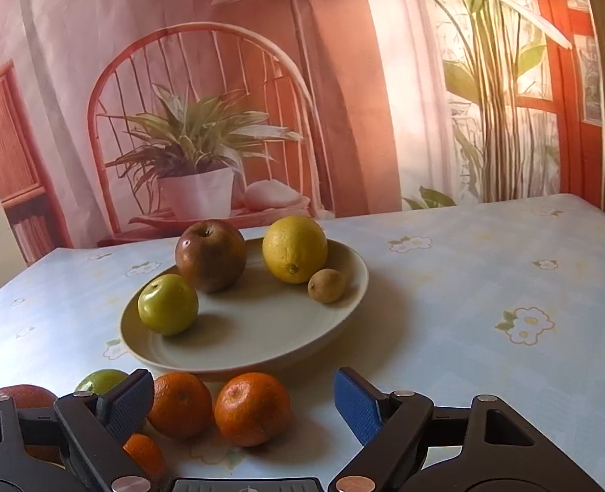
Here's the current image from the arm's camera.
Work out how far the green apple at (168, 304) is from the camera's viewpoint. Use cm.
26.4 centimeters
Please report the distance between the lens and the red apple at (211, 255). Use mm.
310 millimeters
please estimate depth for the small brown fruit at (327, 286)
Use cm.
27.8 centimeters
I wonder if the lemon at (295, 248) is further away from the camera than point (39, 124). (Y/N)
N
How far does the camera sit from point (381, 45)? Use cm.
49.2 centimeters
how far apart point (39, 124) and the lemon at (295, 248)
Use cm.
62.2 centimeters
